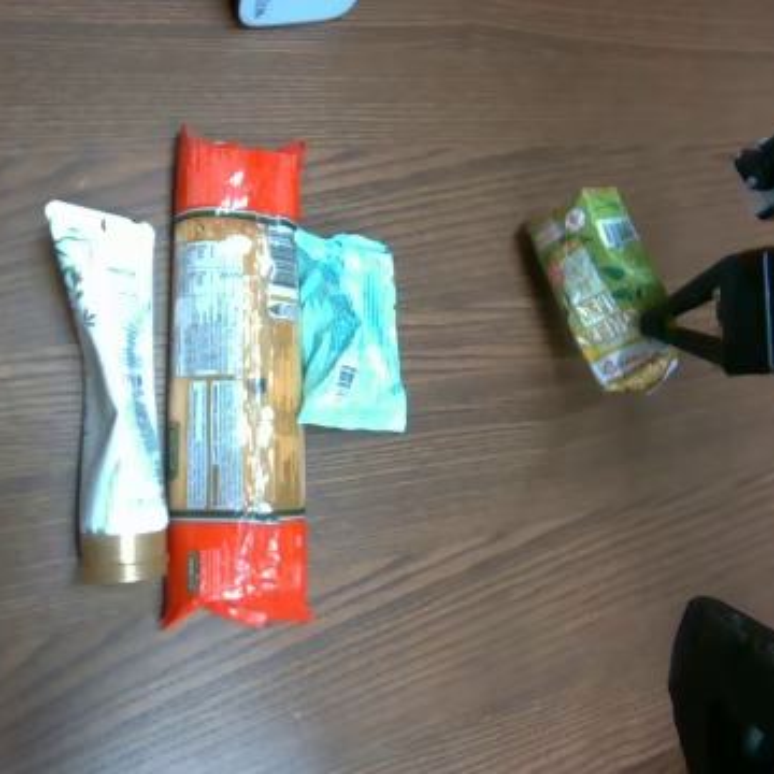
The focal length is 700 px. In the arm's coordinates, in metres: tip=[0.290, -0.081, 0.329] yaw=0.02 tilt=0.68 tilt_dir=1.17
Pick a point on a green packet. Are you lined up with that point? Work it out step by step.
Green packet: pixel (598, 269)
Where the gripper would land, going straight down: (116, 530)
Error right in the image ≈ 0.306 m
Error up in the image ≈ 0.170 m
Image right, in the arm's axes = (cos(yaw), sin(yaw)) = (cos(0.02), sin(0.02)) = (1.000, 0.020)
Image up, in the arm's axes = (-sin(yaw), cos(yaw)) = (-0.020, 1.000)
Move = error right × image right + error up × image up = 0.306 × (1.000, 0.020) + 0.170 × (-0.020, 1.000) = (0.303, 0.176) m
Goal = tip + move = (0.290, -0.081) + (0.303, 0.176) = (0.593, 0.095) m
Distance to move = √(0.303² + 0.176²) = 0.350 m
Lined up (within 0.02 m)? 0.350 ≥ 0.02, so no
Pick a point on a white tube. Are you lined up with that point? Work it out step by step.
White tube: pixel (106, 246)
Where the gripper would land, going straight down: (116, 530)
Error right in the image ≈ -0.012 m
Error up in the image ≈ 0.159 m
Image right, in the arm's axes = (cos(yaw), sin(yaw)) = (cos(0.02), sin(0.02)) = (1.000, 0.020)
Image up, in the arm's axes = (-sin(yaw), cos(yaw)) = (-0.020, 1.000)
Move = error right × image right + error up × image up = -0.012 × (1.000, 0.020) + 0.159 × (-0.020, 1.000) = (-0.015, 0.159) m
Goal = tip + move = (0.290, -0.081) + (-0.015, 0.159) = (0.275, 0.078) m
Distance to move = √((-0.015)² + 0.159²) = 0.160 m
Lined up (within 0.02 m)? 0.160 ≥ 0.02, so no
